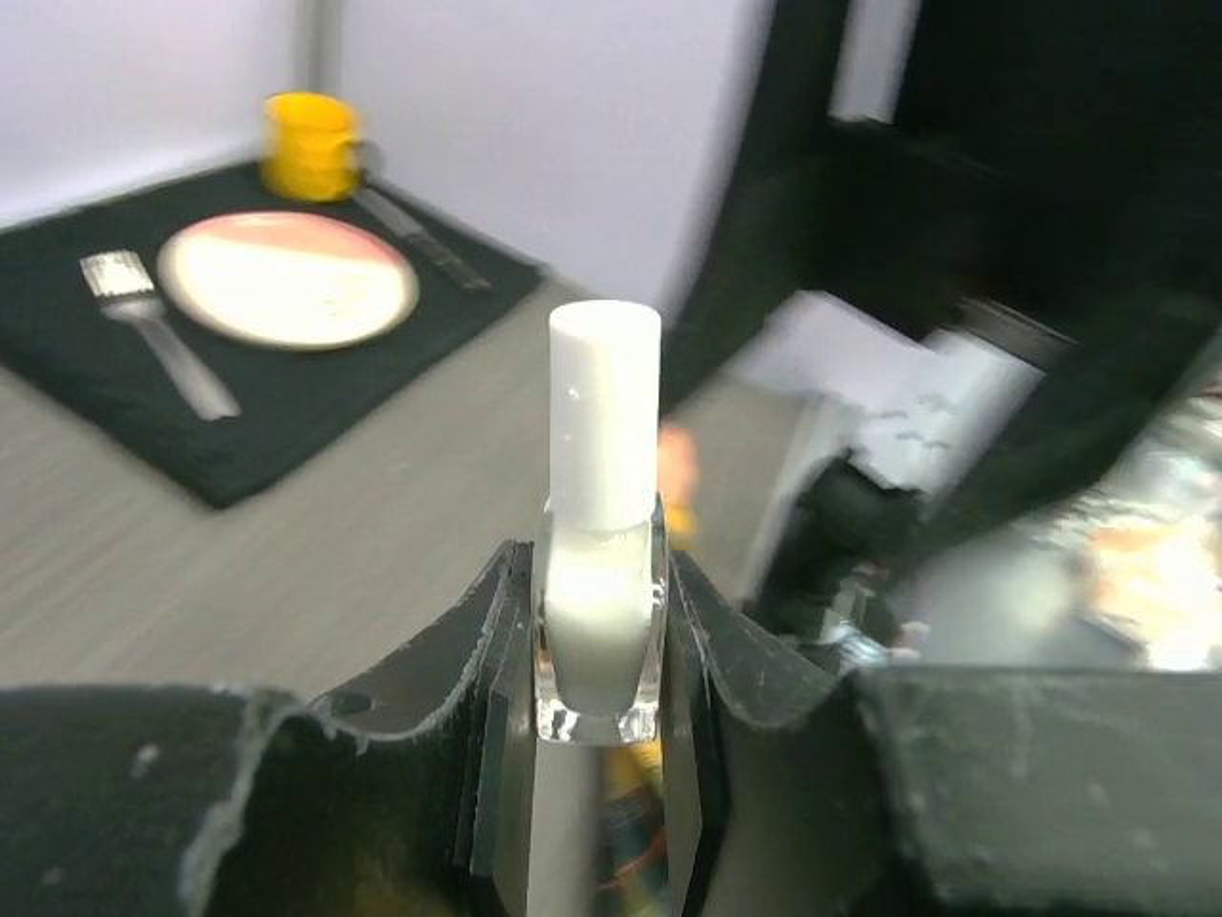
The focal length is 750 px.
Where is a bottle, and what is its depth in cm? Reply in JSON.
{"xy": [600, 545], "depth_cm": 11.0}
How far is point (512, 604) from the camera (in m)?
0.108
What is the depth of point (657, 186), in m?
0.818
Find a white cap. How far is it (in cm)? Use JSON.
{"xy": [604, 339], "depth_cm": 9.5}
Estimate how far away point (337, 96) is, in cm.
91.3
